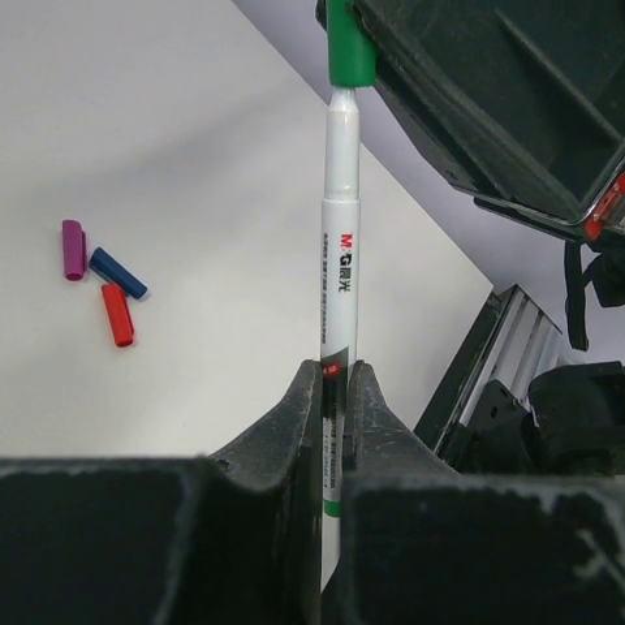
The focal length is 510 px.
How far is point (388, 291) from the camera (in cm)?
51.8
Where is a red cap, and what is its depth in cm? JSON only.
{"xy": [111, 292], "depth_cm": 32.7}
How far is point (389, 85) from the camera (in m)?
0.128
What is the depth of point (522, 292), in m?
0.686
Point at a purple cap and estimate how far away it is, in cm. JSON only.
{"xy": [73, 233], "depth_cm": 33.2}
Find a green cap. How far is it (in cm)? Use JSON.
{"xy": [348, 44], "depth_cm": 11.1}
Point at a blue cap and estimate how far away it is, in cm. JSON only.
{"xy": [106, 266], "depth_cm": 33.5}
